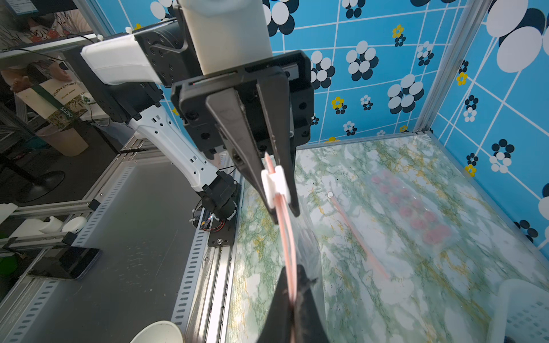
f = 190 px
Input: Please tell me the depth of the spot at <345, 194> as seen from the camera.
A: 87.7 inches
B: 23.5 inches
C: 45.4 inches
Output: B
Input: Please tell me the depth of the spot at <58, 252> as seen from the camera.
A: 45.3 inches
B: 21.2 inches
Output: B
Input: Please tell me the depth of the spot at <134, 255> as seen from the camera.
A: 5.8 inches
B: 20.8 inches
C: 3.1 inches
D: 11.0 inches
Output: B
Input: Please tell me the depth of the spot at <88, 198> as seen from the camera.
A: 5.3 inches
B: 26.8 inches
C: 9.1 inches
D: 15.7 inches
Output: B
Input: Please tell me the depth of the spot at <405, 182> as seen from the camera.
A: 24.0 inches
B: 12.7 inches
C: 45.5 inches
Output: A
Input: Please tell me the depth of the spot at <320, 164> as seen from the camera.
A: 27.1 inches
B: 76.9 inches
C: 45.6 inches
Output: A
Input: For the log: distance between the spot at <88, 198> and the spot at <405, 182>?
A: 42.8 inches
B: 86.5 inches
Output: A
